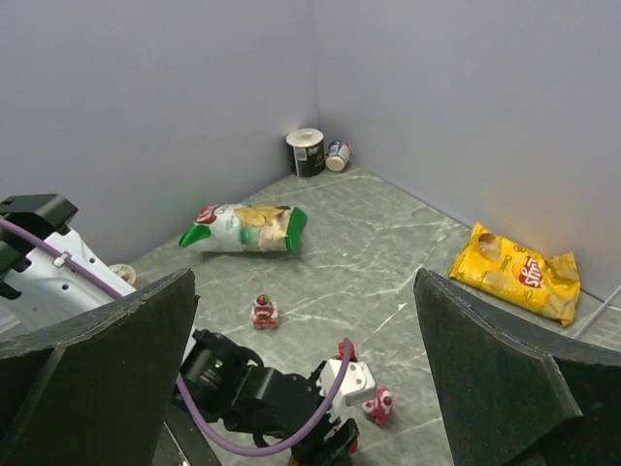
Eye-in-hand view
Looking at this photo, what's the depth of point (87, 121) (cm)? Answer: Approximately 70.4 centimeters
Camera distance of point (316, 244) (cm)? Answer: Approximately 89.1 centimeters
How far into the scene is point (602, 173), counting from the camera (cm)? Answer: Approximately 64.1 centimeters
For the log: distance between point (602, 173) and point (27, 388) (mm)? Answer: Approximately 796 millimeters
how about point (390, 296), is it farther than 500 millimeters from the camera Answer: Yes
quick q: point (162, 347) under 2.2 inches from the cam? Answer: No
